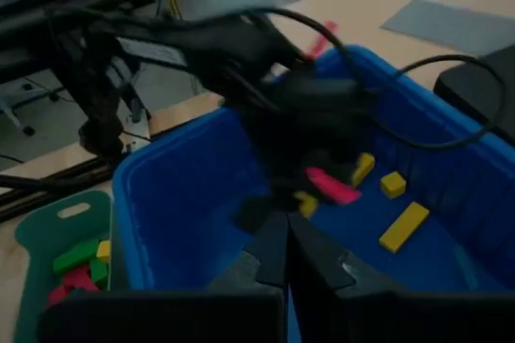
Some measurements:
What should the robot do to move the small yellow block at 392,181 to where the small blue block at 463,261 is? Give the distances along the camera's left/right, up/down and forward/back. (Unit: inches) Count left and down and forward as positive.
(-2.7, 4.5, -3.4)
Check this for me: is the small yellow block at 392,181 wider than 3 inches? (yes/no)
no
